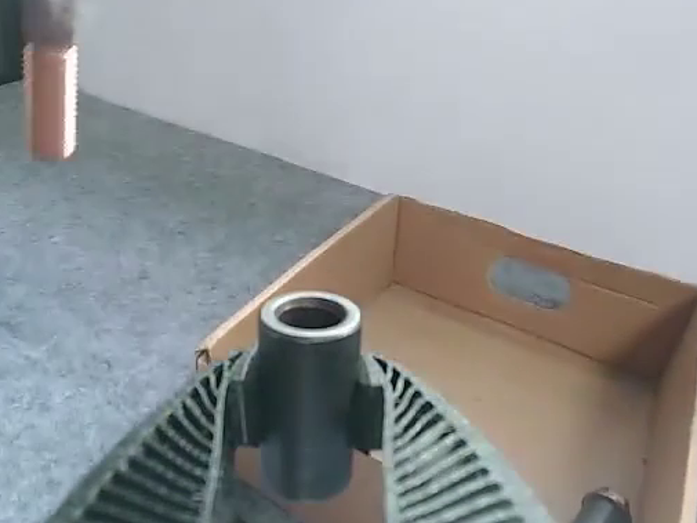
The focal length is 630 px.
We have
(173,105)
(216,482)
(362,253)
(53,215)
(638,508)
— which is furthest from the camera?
(173,105)

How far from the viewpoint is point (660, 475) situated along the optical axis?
26.0 centimetres

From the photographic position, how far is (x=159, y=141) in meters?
0.59

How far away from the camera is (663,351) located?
342mm

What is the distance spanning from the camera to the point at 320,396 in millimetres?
111

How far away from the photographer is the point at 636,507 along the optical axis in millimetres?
279

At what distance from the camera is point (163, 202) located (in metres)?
0.49

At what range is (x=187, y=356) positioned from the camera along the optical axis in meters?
0.34

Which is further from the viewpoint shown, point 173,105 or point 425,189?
point 173,105

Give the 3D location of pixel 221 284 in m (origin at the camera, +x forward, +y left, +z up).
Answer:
(0.400, 0.080, -0.015)

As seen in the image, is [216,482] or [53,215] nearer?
[216,482]

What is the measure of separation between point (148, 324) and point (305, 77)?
0.836 ft

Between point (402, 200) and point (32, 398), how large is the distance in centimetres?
22.7

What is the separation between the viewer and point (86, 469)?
0.929 feet

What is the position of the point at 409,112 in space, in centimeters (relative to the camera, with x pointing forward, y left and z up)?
(47.9, -4.7, 11.5)

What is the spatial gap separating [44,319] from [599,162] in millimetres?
362

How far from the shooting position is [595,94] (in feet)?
1.33

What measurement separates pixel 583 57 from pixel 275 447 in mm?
366

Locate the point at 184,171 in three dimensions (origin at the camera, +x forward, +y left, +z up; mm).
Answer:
(537, 140, 77)

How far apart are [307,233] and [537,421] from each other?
0.705 ft

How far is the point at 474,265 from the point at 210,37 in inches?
12.96

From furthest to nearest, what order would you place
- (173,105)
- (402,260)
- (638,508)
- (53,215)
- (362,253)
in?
(173,105), (53,215), (402,260), (362,253), (638,508)

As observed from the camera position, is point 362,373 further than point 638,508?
No
